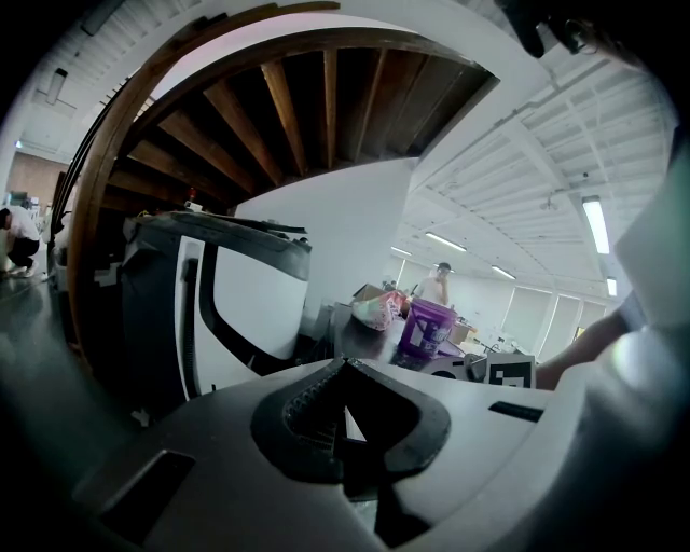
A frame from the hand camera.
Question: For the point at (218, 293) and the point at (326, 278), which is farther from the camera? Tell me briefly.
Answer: The point at (326, 278), by depth.

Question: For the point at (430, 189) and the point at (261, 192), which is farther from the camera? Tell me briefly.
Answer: The point at (430, 189), by depth.

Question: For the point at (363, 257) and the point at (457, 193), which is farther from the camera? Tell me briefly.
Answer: The point at (457, 193), by depth.

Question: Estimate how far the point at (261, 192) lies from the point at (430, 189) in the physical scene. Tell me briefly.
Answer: It comes to 2.42 m.

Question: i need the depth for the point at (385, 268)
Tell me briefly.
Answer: About 1.81 m.

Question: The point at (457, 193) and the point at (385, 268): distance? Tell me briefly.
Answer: I'd say 1.78 m.

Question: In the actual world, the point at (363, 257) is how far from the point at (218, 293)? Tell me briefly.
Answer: Best guess: 1.51 m.

